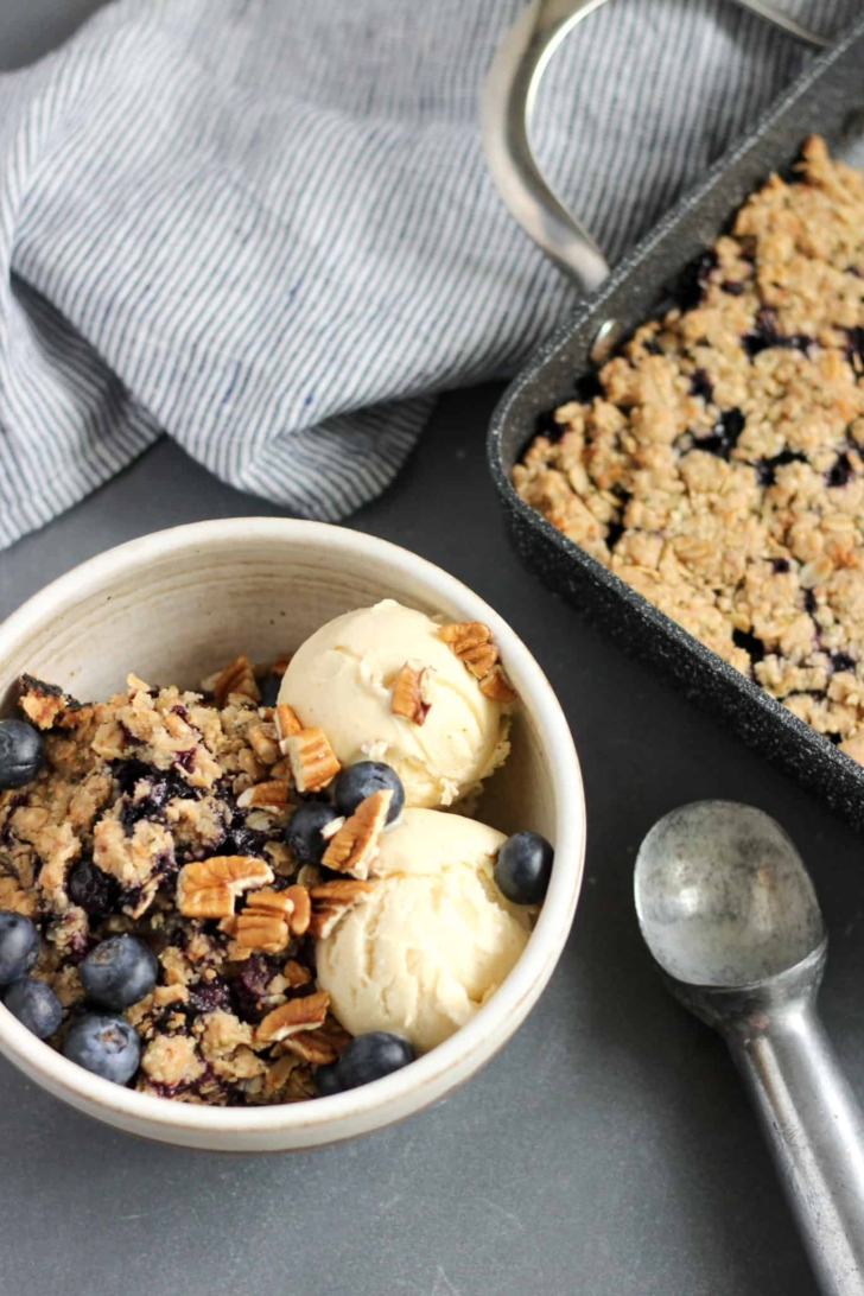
I'm trying to tell which is farther from the camera, the surface at column 743, row 158 or the fresh blueberry located at column 119, row 972.

surface at column 743, row 158

Identify the one closer to the camera: the surface at column 405, row 347 or the pecan piece located at column 217, row 884.

pecan piece located at column 217, row 884

How much farther into the scene does the surface at column 743, row 266 lie than the surface at column 415, row 754, in cm? Just the number.

10.9

